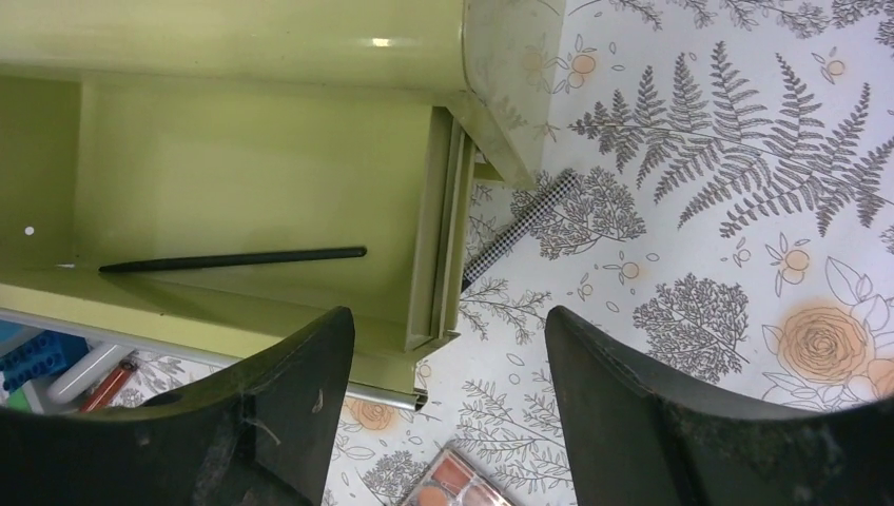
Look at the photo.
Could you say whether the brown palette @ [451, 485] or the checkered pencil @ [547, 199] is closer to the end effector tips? The jaws are nearer to one of the brown palette @ [451, 485] and the checkered pencil @ [547, 199], namely the checkered pencil.
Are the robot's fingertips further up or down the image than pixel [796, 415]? In the image, the robot's fingertips appear further up.
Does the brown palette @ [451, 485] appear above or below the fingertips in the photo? In the photo, the brown palette @ [451, 485] is below the fingertips.
